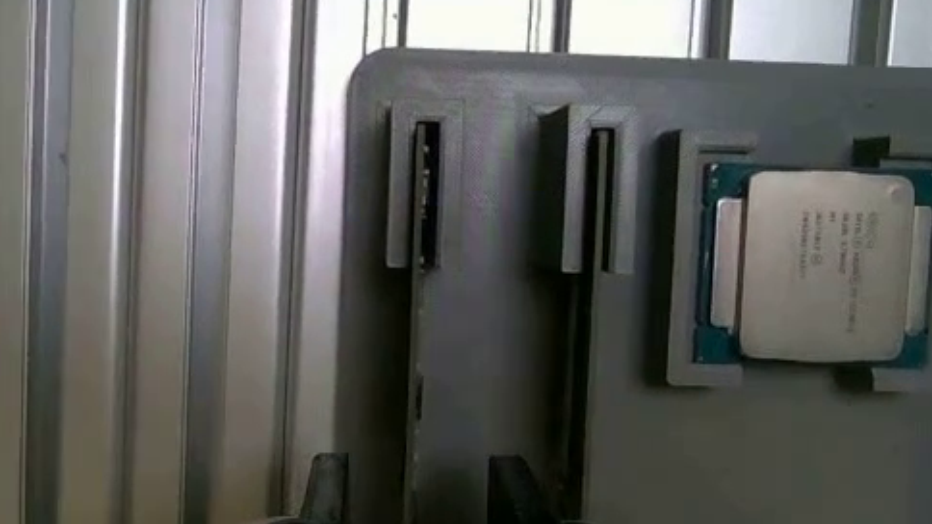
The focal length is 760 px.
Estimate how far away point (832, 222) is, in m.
0.165
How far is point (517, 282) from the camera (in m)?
0.179
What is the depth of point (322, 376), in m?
0.186
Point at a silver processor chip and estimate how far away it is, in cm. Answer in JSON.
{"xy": [828, 234], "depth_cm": 16.5}
